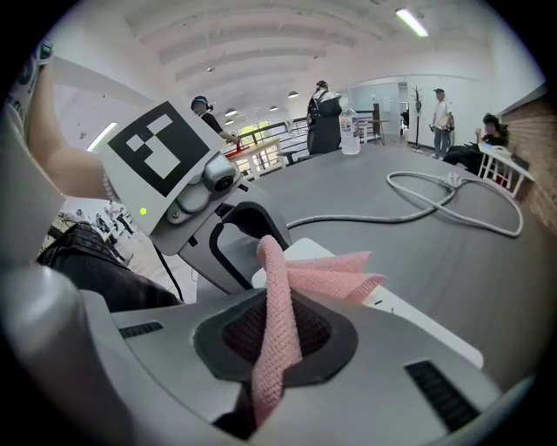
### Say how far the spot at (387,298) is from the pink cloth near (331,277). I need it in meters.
Around 0.052 meters.

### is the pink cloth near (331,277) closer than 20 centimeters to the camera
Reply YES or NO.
YES.

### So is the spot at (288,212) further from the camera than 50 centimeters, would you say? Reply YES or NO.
NO.

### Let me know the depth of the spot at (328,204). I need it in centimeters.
Around 24.5 centimeters.

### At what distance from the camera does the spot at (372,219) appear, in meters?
Around 0.180 meters.

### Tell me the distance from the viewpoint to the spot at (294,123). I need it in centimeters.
Around 271.4 centimeters.

